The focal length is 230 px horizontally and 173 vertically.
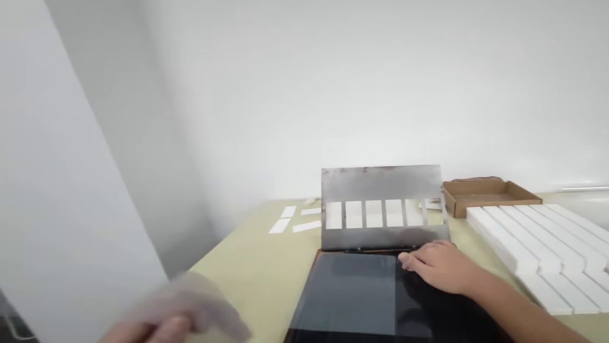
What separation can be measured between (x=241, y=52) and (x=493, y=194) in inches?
43.68

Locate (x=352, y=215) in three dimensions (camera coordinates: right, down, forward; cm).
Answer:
(11.1, 13.5, 54.1)

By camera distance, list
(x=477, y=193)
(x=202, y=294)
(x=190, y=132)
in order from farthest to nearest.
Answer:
1. (x=190, y=132)
2. (x=477, y=193)
3. (x=202, y=294)

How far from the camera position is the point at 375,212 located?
0.53 meters

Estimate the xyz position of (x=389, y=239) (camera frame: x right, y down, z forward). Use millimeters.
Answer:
(189, 203, 510)

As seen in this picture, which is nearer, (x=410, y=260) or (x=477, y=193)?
(x=410, y=260)

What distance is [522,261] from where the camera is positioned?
0.36 metres

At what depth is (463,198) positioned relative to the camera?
68.0cm

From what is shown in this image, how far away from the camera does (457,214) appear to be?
1.930 ft

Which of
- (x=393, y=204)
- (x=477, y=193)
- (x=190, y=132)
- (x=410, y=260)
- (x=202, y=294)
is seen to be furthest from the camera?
(x=190, y=132)

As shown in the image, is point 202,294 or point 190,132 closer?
point 202,294

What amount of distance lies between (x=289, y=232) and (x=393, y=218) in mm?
303

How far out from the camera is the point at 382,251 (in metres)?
0.51

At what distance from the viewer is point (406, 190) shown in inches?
19.86

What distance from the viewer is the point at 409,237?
496mm

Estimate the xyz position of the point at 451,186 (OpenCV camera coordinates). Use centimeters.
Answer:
(47.9, 7.6, 68.1)

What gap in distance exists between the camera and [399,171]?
20.00 inches

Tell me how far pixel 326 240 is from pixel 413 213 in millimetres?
210

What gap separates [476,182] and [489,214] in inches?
8.26

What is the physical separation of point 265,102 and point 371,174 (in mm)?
621

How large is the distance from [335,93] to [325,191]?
0.75 meters

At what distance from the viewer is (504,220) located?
0.47 meters
